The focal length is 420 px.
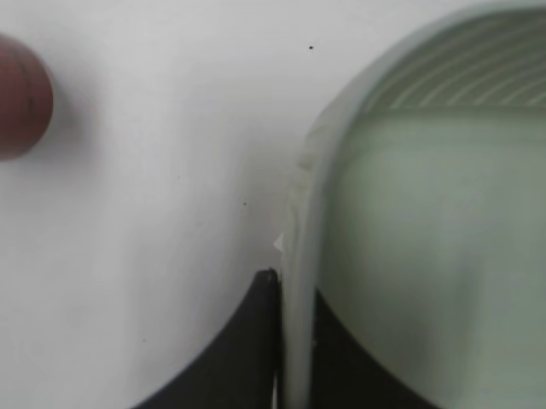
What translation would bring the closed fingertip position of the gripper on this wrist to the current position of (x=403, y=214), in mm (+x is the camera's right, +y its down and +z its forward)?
(52, -25, 56)

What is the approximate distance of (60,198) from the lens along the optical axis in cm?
18.7

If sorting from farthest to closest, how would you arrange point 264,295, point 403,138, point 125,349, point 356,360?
point 125,349 > point 403,138 > point 264,295 > point 356,360

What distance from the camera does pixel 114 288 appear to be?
198 mm

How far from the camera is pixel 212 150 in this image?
0.192 meters

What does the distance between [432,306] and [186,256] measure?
113mm

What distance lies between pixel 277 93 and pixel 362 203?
0.207 ft

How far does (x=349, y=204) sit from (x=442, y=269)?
0.050m

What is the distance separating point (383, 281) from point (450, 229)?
1.41 inches

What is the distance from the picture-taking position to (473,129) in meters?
0.177

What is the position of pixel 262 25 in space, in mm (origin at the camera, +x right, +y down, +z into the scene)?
(-5, -73, 185)

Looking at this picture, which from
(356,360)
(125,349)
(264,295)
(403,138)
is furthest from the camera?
(125,349)

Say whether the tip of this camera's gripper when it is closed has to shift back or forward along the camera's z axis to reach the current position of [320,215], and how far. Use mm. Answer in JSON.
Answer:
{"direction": "forward", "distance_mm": 54}

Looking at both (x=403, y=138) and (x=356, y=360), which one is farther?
(x=403, y=138)

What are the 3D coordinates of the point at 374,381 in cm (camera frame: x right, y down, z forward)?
(1.6, 3.1, 6.9)

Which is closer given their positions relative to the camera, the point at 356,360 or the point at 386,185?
the point at 356,360

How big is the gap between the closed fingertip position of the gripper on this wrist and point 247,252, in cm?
8.5

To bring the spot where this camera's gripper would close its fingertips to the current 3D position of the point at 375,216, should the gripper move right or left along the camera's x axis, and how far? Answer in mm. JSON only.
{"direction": "right", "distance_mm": 40}

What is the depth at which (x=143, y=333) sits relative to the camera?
20.4cm

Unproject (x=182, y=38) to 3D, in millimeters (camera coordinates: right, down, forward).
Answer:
(-39, -65, 181)

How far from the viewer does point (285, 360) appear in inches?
3.92

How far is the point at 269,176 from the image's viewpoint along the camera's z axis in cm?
19.8

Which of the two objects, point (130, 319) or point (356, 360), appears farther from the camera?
point (130, 319)

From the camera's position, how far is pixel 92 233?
0.192m

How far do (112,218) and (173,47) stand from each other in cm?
8.1

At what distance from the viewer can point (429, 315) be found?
18.1 centimetres

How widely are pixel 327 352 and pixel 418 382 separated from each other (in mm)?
129
